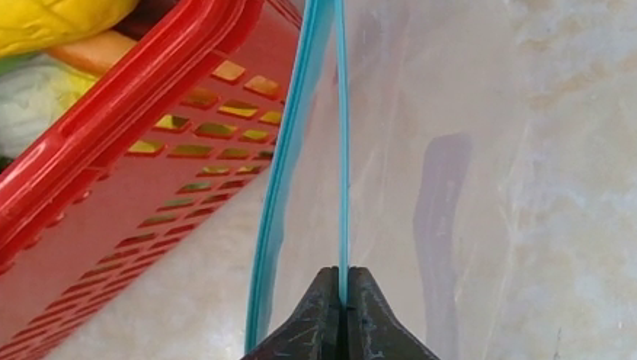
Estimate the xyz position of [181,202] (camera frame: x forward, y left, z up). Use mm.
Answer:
(348, 74, -12)

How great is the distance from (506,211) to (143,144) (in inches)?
9.02

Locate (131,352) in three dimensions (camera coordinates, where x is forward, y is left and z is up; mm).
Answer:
(469, 137, -127)

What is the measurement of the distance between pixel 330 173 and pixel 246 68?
0.618 ft

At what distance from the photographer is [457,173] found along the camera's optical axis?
383 millimetres

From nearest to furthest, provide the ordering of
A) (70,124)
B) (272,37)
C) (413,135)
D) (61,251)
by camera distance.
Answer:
(70,124) < (272,37) < (61,251) < (413,135)

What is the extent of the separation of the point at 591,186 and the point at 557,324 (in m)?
0.084

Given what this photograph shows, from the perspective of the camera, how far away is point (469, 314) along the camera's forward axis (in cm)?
38.1

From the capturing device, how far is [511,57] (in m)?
0.375

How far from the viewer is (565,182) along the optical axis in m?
0.363

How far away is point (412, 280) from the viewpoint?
1.287ft

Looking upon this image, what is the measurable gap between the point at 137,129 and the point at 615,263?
0.283 m

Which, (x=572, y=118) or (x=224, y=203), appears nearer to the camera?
(x=572, y=118)

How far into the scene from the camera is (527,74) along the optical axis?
1.220 feet

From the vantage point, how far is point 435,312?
0.387 m

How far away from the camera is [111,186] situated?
9.65 inches

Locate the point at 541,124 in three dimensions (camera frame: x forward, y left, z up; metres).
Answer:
(0.368, -0.134, 0.034)

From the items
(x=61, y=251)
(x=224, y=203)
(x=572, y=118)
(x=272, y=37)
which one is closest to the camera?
(x=272, y=37)

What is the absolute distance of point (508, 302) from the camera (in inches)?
14.72

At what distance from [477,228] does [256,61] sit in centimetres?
20.2

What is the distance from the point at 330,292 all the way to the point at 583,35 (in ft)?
0.992

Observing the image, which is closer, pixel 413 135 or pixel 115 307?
pixel 413 135

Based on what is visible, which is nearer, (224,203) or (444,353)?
(444,353)
